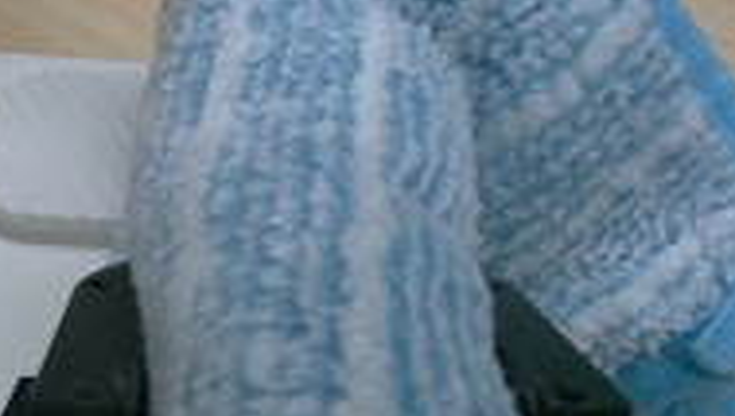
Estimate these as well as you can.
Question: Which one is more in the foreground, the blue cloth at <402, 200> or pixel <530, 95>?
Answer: the blue cloth at <402, 200>

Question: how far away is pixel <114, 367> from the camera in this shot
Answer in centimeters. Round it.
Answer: 7cm

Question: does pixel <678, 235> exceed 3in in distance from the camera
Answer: yep

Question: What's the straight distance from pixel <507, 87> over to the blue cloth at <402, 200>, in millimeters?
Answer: 29mm

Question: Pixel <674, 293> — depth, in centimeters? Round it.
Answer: 11cm

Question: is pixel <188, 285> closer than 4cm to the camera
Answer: nope

